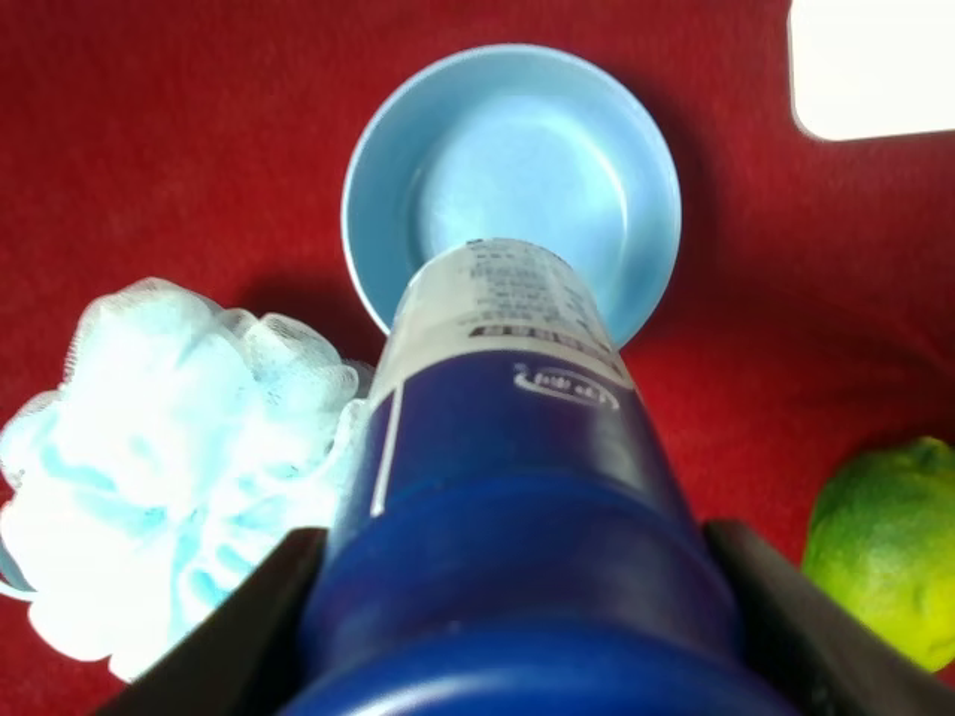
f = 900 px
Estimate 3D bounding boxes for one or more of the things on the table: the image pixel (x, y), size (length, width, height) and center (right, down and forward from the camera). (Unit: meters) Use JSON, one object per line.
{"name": "light blue bowl", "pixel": [539, 145], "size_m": [0.109, 0.091, 0.054], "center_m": [0.013, -0.057, 0.324]}

